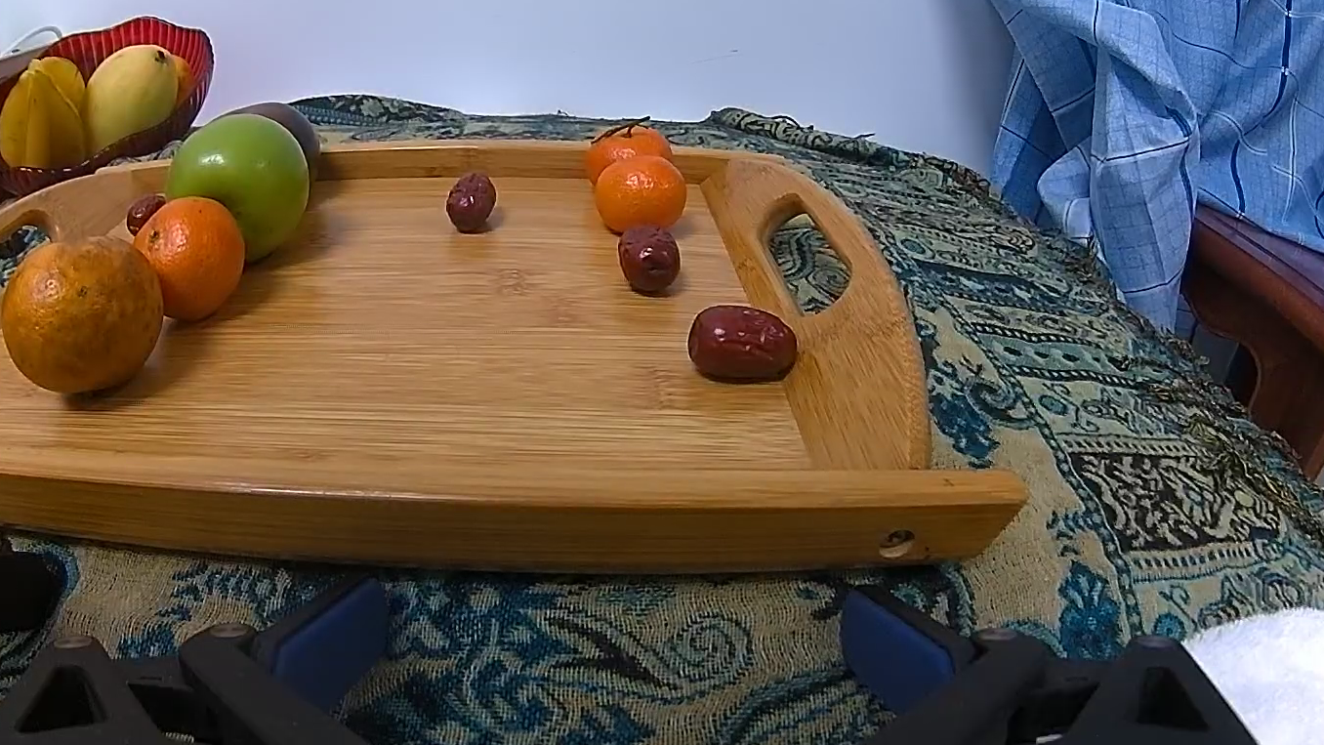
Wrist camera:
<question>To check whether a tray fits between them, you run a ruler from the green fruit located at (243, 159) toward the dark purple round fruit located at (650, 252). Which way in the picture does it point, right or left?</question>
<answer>right</answer>
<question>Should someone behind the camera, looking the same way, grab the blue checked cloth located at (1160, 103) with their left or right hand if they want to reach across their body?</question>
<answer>left</answer>
